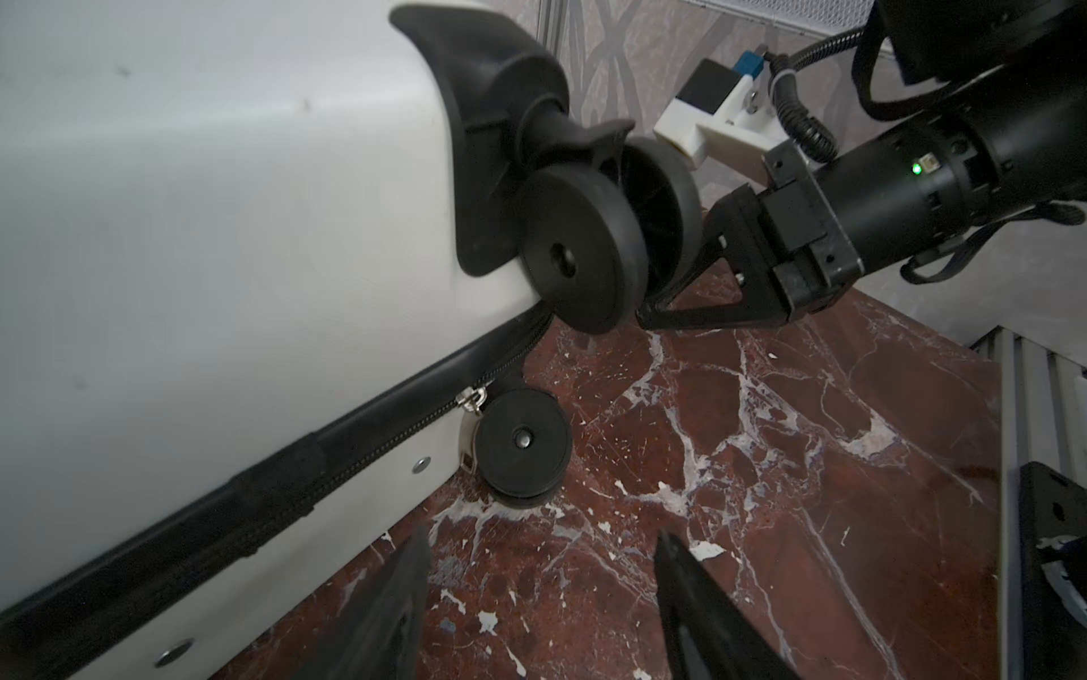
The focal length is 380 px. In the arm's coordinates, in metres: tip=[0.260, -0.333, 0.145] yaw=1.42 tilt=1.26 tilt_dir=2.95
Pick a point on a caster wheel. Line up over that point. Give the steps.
Caster wheel: pixel (522, 430)
Spot straight below the gripper: (499, 657)
Offset right in the picture ≈ 0.005 m
Offset up in the picture ≈ 0.093 m
Picture right, in the arm's axes = (cos(yaw), sin(yaw)) = (cos(1.42), sin(1.42)) = (0.150, 0.989)
Picture up, in the arm's axes = (-sin(yaw), cos(yaw)) = (-0.989, 0.150)
Move = offset right * picture right + offset up * picture up = 0.005 * (0.150, 0.989) + 0.093 * (-0.989, 0.150) = (-0.091, 0.019) m
New position = tip + move = (0.260, -0.333) + (-0.091, 0.019) = (0.169, -0.314) m
Distance to move = sqrt((-0.091)^2 + 0.019^2) = 0.093 m
Lined up before the move (within 0.02 m)? 0.093 >= 0.02, so no
